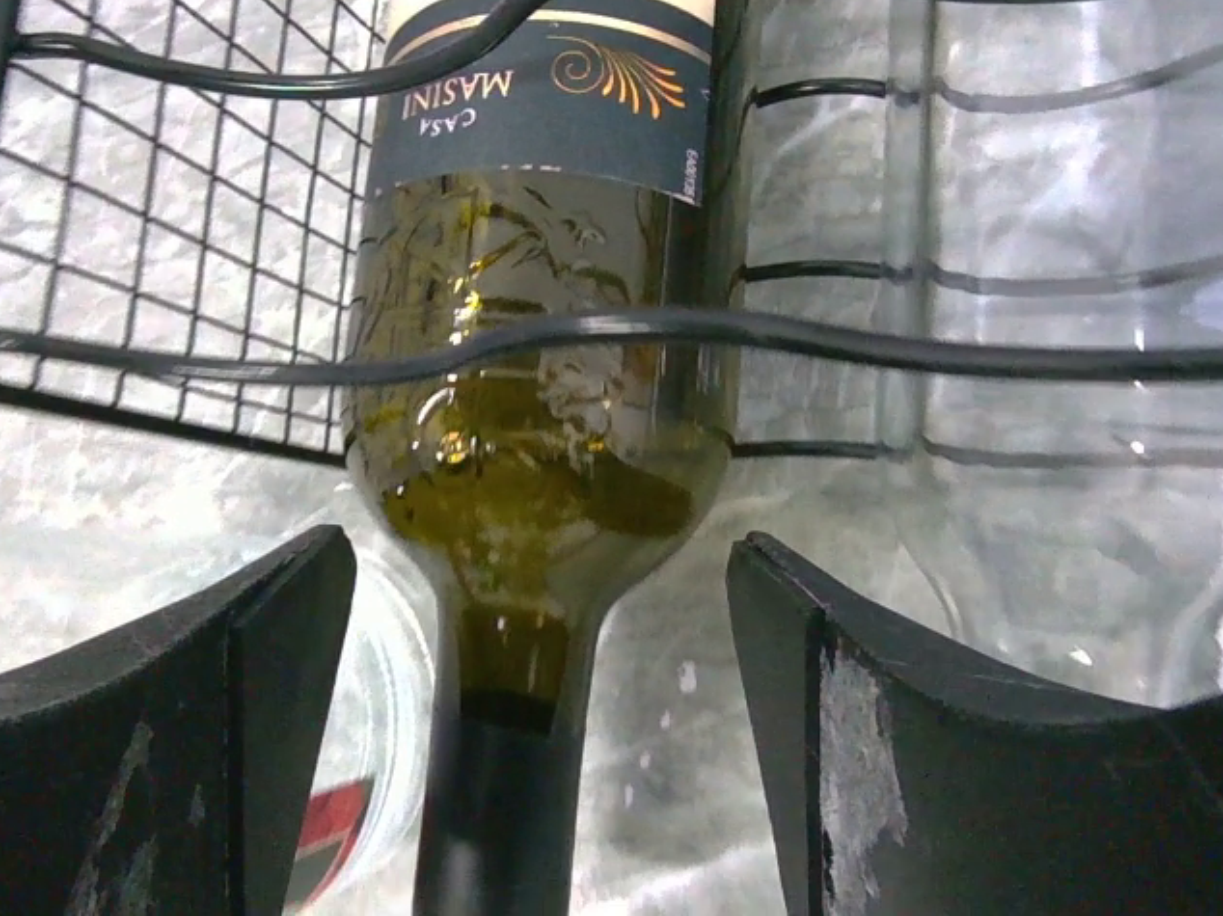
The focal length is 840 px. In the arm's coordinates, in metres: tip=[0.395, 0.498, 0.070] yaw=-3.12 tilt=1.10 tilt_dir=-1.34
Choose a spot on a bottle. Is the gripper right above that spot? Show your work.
Bottle: at (537, 463)
Going straight down, the gripper lands at: (540, 554)
Error right in the image ≈ 0.009 m
Error up in the image ≈ 0.013 m
Image right, in the arm's axes = (cos(yaw), sin(yaw)) = (cos(-3.12), sin(-3.12)) = (-1.000, -0.022)
Image up, in the arm's axes = (-sin(yaw), cos(yaw)) = (0.022, -1.000)
Move = error right * image right + error up * image up = 0.009 * (-1.000, -0.022) + 0.013 * (0.022, -1.000) = (-0.009, -0.013) m
New position = tip + move = (0.395, 0.498) + (-0.009, -0.013) = (0.386, 0.485) m
Distance to move = sqrt((-0.009)^2 + (-0.013)^2) = 0.016 m
Lined up (within 0.02 m)? 0.016 < 0.02, so yes
